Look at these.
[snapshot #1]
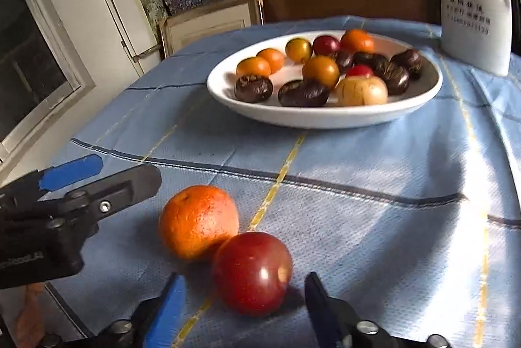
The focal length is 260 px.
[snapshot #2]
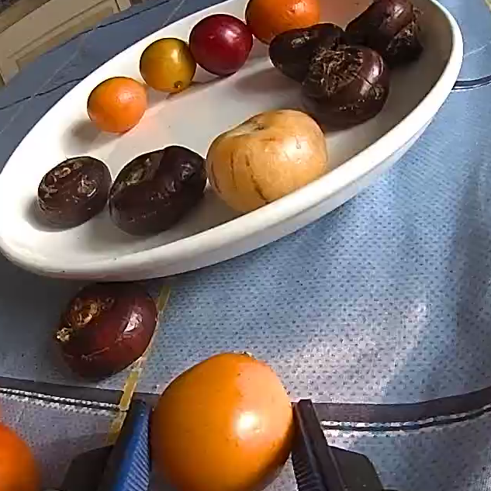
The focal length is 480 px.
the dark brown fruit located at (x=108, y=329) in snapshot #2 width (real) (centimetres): 4
